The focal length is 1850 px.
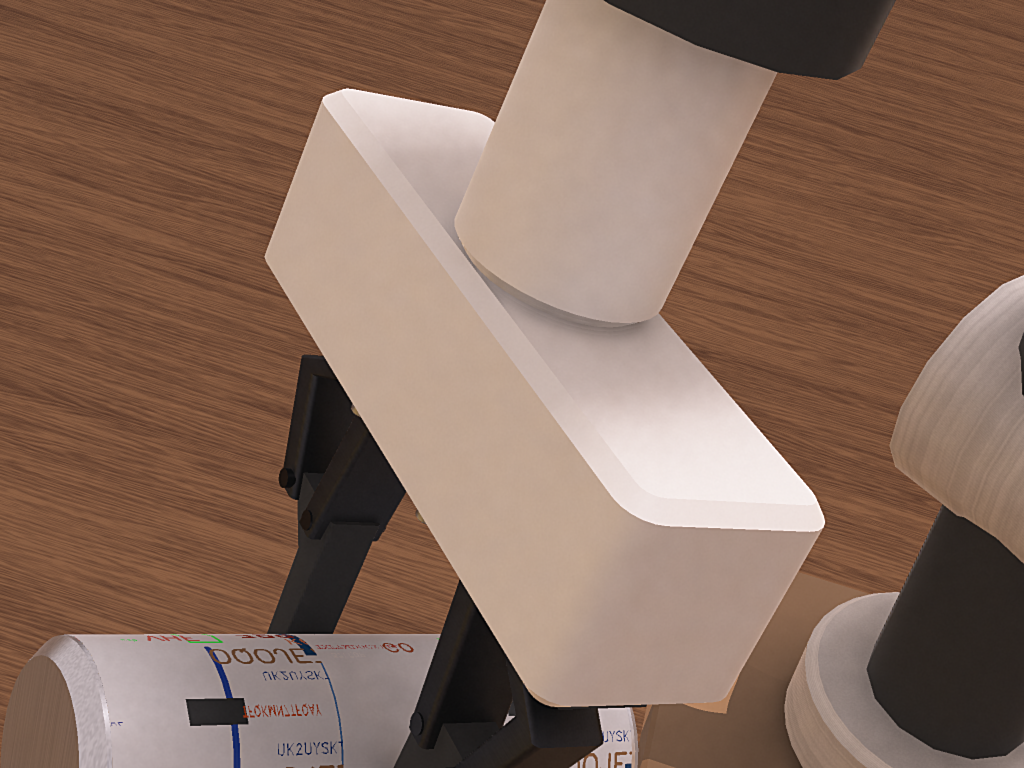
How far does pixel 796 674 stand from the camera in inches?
29.04

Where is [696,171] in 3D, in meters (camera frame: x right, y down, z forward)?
(0.032, -0.037, 0.320)

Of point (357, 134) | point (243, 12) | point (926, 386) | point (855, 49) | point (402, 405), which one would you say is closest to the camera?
point (855, 49)

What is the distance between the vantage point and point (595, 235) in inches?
12.68

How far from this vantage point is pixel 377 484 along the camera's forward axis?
1.308 ft

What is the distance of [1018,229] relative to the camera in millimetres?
2340

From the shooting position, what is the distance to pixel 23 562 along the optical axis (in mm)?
1542

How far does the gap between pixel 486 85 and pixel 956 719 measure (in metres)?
1.737

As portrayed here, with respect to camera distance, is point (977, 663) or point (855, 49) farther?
point (977, 663)

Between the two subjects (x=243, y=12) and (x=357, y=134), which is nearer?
(x=357, y=134)

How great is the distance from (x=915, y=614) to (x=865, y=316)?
145.4 cm

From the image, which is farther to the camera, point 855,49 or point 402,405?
point 402,405

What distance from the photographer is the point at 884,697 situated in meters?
0.708

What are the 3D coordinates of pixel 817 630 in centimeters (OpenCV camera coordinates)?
(12.2, 9.9, 74.0)

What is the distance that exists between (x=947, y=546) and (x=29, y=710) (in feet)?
1.268

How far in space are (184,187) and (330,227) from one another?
1.682m

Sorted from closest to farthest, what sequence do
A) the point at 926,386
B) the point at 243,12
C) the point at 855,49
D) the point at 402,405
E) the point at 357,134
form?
the point at 855,49, the point at 402,405, the point at 357,134, the point at 926,386, the point at 243,12

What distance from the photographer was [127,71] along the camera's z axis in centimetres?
218.1

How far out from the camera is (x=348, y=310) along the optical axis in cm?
36.9

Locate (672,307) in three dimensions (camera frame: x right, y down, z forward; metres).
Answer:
(0.177, -0.084, 2.039)

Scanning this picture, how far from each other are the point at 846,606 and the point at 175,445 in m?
1.043

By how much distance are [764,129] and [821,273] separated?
1.045 ft

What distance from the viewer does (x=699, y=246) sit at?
2.149m
